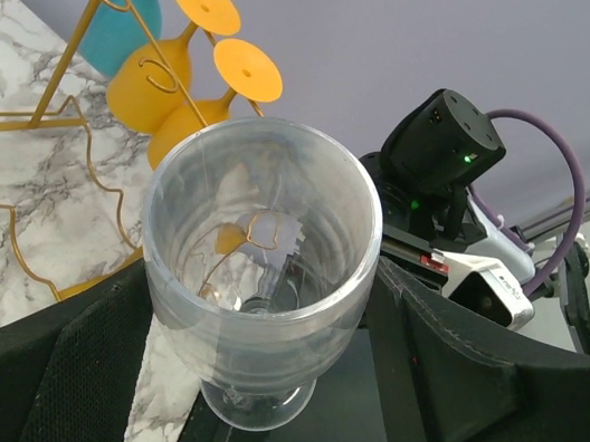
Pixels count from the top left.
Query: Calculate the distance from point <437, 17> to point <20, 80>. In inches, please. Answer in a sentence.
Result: Between point <437, 17> and point <20, 80>, the distance is 24.5 in.
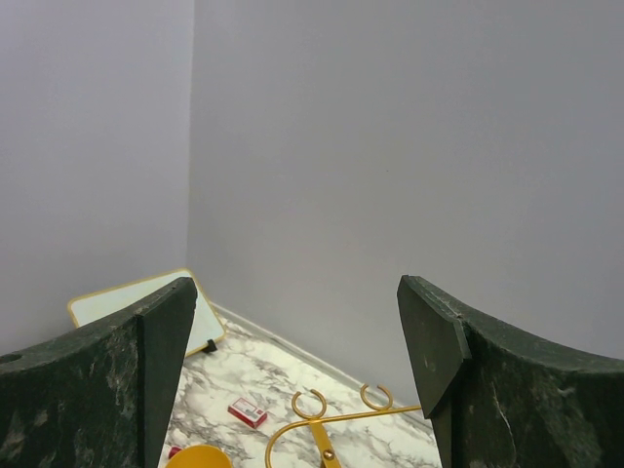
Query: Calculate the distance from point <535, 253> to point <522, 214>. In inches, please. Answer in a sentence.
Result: Between point <535, 253> and point <522, 214>, the distance is 2.8 in.
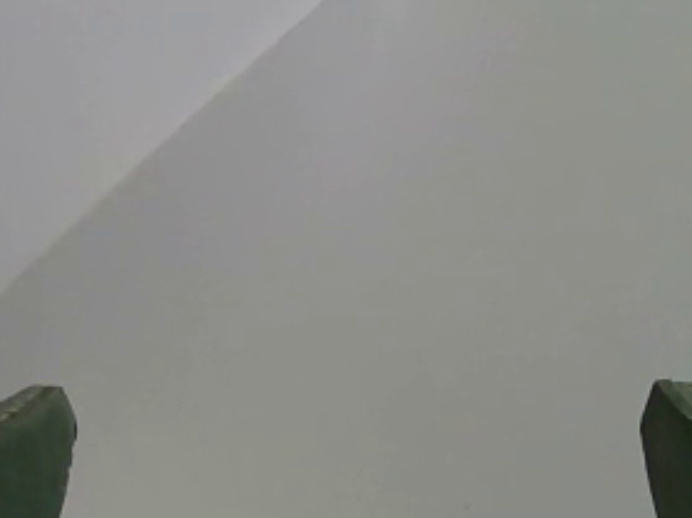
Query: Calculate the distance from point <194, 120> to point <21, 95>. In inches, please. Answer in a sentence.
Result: Between point <194, 120> and point <21, 95>, the distance is 8.5 in.
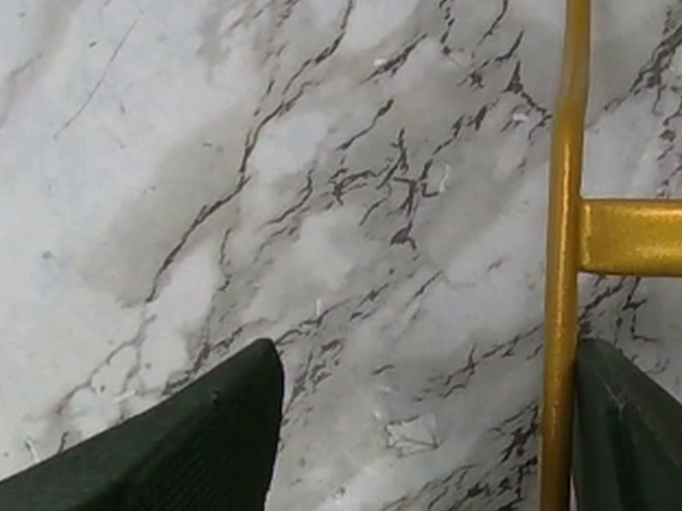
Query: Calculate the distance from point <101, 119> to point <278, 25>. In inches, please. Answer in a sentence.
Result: Between point <101, 119> and point <278, 25>, the distance is 2.0 in.
